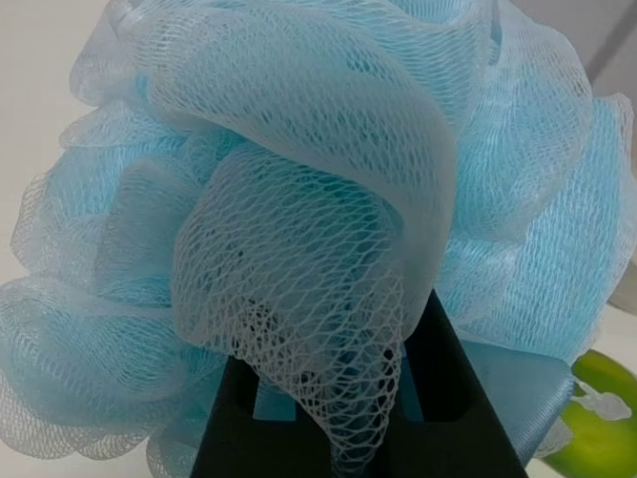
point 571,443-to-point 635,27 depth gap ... 3 inches.
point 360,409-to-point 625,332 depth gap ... 13 inches.
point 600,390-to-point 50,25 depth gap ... 6 inches.
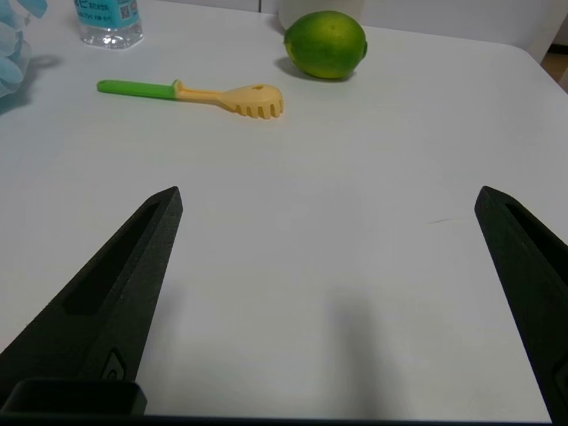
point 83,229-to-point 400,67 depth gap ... 10 inches.
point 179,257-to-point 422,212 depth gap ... 2 inches.
